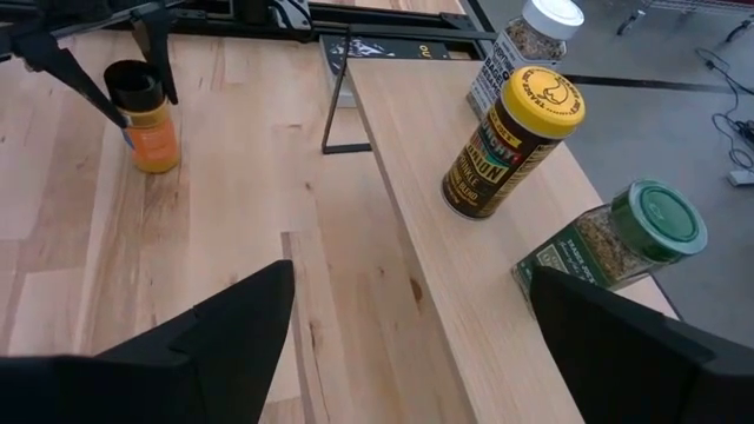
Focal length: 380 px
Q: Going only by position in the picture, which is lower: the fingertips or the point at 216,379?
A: the point at 216,379
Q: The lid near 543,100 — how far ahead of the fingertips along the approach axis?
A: 0.128 metres
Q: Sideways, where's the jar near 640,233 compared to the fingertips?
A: right: 0.119 metres
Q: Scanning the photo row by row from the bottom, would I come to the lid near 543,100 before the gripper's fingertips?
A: no
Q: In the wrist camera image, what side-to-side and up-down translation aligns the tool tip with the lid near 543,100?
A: right: 0.082 metres, up: 0.041 metres
